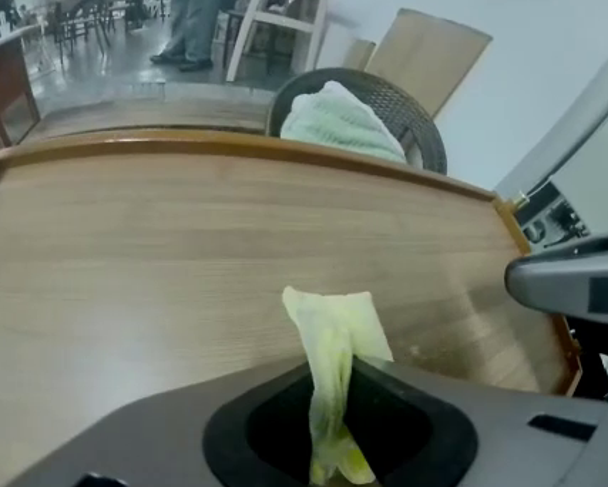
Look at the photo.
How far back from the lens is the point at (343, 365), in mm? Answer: 93 millimetres.
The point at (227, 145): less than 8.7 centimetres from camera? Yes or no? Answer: No.
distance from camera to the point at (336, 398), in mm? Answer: 85 millimetres.
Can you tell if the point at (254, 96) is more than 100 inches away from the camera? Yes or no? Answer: No.
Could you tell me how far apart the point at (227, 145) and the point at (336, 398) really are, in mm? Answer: 174 millimetres.
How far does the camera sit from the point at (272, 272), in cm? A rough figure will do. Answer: 12 centimetres.
